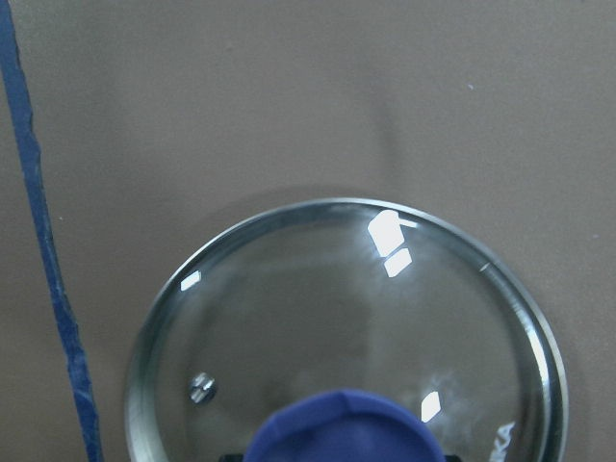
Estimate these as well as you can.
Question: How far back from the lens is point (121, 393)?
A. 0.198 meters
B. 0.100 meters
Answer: A. 0.198 meters

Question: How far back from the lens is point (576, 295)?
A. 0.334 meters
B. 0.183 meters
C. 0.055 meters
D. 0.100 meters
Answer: B. 0.183 meters

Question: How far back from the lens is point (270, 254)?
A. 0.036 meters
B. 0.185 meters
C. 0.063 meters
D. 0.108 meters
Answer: B. 0.185 meters

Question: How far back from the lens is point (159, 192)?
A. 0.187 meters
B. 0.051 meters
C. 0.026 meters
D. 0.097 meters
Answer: A. 0.187 meters

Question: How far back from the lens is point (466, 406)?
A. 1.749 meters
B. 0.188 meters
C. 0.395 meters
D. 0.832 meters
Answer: B. 0.188 meters

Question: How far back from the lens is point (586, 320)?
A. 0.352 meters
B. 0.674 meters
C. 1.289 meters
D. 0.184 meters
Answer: D. 0.184 meters

